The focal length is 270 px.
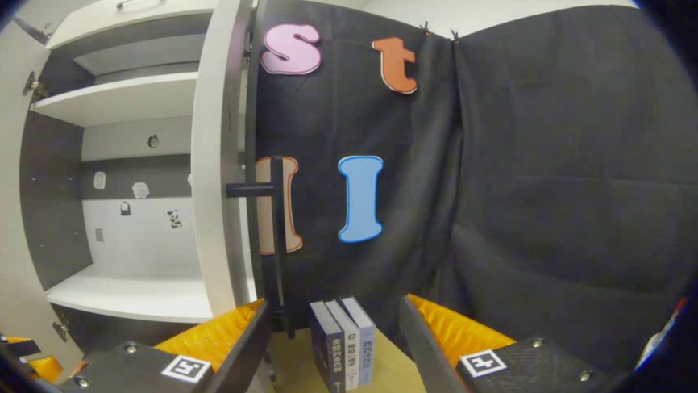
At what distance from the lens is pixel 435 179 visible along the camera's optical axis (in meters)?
0.857

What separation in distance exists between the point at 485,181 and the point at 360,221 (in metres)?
0.461

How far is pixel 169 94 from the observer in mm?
366

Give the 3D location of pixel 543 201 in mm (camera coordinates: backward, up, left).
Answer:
(-609, -18, -586)

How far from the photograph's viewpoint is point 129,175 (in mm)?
469

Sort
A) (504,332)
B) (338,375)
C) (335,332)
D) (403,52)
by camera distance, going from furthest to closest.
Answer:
(403,52)
(504,332)
(338,375)
(335,332)

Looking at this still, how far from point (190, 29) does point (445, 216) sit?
0.994m

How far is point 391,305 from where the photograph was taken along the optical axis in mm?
891

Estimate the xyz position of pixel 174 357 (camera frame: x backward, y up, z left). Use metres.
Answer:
(-0.060, -0.069, 0.063)

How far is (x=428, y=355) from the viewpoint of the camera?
0.090m

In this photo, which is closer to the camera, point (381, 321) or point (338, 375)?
point (338, 375)

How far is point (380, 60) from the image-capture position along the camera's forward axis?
0.811 metres

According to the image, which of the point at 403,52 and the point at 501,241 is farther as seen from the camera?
the point at 403,52

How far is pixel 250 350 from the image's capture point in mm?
96

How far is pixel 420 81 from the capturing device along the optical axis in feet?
2.845

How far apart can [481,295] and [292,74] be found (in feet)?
3.457

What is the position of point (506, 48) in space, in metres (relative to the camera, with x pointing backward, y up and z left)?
(-0.662, 0.607, -0.595)

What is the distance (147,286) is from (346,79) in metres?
0.897

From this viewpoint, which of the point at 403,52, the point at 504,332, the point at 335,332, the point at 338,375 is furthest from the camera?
the point at 403,52

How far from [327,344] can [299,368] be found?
0.345m

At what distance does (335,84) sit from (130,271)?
0.883 m

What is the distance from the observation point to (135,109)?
388mm
